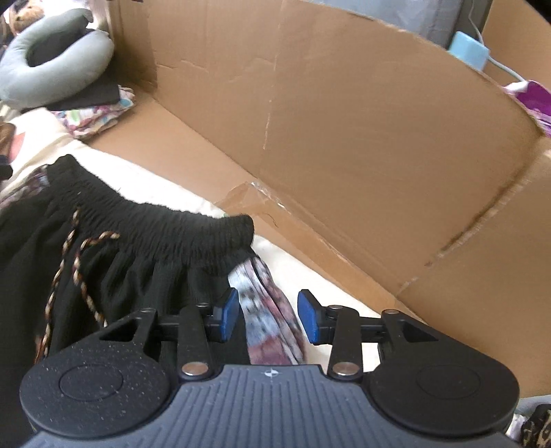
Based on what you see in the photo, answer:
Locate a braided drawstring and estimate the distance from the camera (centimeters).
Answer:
(77, 261), 17.1 centimeters

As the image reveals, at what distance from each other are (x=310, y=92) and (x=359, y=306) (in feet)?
0.639

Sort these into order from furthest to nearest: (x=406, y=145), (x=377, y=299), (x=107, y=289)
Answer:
(x=377, y=299)
(x=107, y=289)
(x=406, y=145)

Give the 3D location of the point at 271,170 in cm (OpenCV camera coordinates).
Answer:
(-0.2, -7.3, 28.5)

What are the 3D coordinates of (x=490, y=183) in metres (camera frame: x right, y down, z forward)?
(0.132, -0.031, 0.111)

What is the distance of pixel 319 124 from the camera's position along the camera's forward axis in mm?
202

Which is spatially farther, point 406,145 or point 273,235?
point 273,235

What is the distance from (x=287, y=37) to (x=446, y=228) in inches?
7.79

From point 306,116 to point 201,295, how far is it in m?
0.171

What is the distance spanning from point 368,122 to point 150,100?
0.438m

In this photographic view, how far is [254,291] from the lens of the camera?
0.179 m

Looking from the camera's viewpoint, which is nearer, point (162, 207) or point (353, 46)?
point (353, 46)

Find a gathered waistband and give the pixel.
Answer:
[165,224]

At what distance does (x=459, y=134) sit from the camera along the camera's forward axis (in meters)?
0.116

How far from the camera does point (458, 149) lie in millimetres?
121

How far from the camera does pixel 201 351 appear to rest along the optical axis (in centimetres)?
6.3

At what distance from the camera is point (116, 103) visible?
348mm

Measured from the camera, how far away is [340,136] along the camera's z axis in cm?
19.2

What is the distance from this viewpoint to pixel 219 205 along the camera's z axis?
284mm
